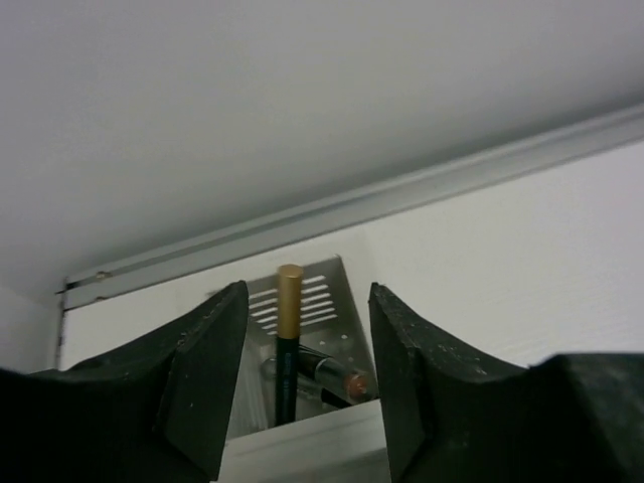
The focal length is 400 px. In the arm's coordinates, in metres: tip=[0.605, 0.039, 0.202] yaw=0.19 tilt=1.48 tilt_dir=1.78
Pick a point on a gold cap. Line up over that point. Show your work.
Gold cap: pixel (290, 303)
Spot straight below the gripper: (337, 354)
Gap right in the image: about -0.019 m
Gap up in the image: about 0.018 m
Image right, in the arm's axes = (cos(yaw), sin(yaw)) = (cos(0.19), sin(0.19)) = (0.982, 0.189)
Image up, in the arm's axes = (-sin(yaw), cos(yaw)) = (-0.189, 0.982)
Move = gap right * image right + gap up * image up = -0.019 * (0.982, 0.189) + 0.018 * (-0.189, 0.982) = (-0.022, 0.014) m
Goal = tip + move = (0.605, 0.039) + (-0.022, 0.014) = (0.583, 0.053) m
Length of the move = sqrt((-0.022)^2 + 0.014^2) = 0.026 m
Already lined up (within 0.02 m)? 0.026 >= 0.02, so no
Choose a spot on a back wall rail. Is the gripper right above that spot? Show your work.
Back wall rail: pixel (403, 190)
Spot straight below the gripper: (337, 354)
Gap right in the image: about 0.055 m
Gap up in the image: about 0.198 m
Image right, in the arm's axes = (cos(yaw), sin(yaw)) = (cos(0.19), sin(0.19)) = (0.982, 0.189)
Image up, in the arm's axes = (-sin(yaw), cos(yaw)) = (-0.189, 0.982)
Move = gap right * image right + gap up * image up = 0.055 * (0.982, 0.189) + 0.198 * (-0.189, 0.982) = (0.017, 0.205) m
Goal = tip + move = (0.605, 0.039) + (0.017, 0.205) = (0.622, 0.244) m
Length of the move = sqrt(0.017^2 + 0.205^2) = 0.206 m
Lined up (within 0.02 m)? 0.206 >= 0.02, so no
